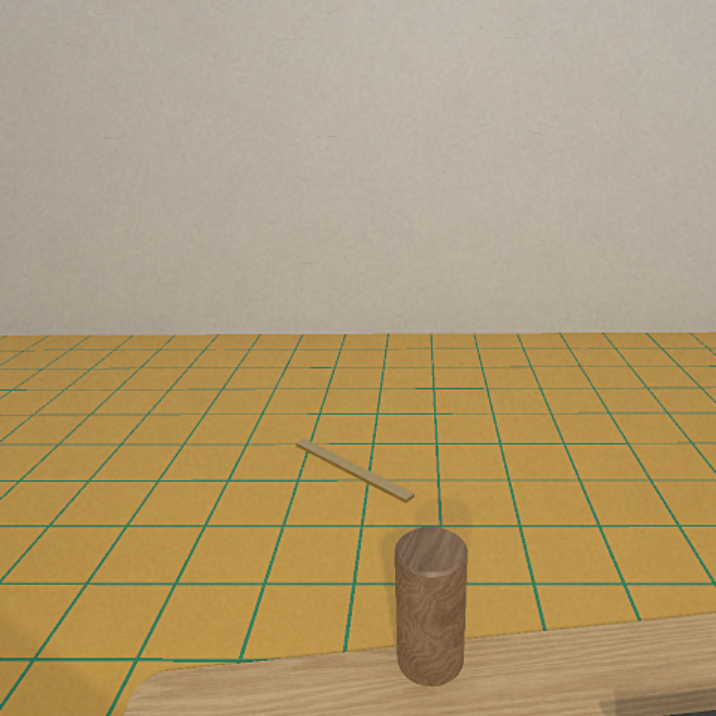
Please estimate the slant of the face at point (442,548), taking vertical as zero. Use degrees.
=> 90
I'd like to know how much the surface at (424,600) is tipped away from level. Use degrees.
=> 90
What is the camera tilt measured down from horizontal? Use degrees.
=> 23
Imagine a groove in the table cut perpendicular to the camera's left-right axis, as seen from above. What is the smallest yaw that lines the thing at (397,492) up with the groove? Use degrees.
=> 44
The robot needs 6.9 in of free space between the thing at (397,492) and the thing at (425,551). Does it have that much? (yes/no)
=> no
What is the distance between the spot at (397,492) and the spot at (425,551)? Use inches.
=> 5.6
